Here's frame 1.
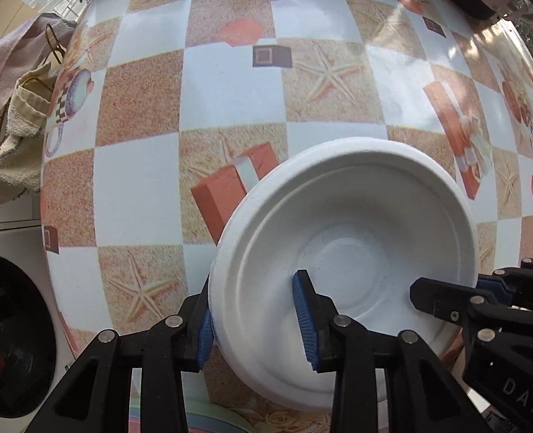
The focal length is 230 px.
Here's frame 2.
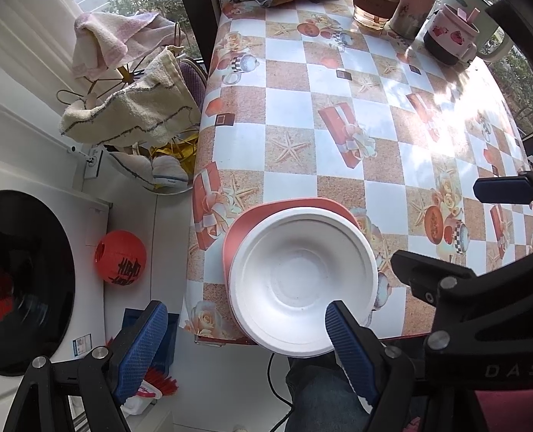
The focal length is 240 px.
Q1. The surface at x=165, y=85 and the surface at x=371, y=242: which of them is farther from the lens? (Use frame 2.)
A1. The surface at x=165, y=85

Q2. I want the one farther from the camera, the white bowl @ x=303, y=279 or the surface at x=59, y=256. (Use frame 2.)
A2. The surface at x=59, y=256

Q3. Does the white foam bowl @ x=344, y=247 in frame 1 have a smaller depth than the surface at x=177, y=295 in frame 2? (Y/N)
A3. Y

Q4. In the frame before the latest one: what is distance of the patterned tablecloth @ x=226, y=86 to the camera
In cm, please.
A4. ~12.2 centimetres

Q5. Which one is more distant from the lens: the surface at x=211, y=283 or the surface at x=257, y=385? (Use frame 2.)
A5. The surface at x=257, y=385

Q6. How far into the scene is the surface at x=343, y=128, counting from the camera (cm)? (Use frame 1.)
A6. ~12.4 centimetres

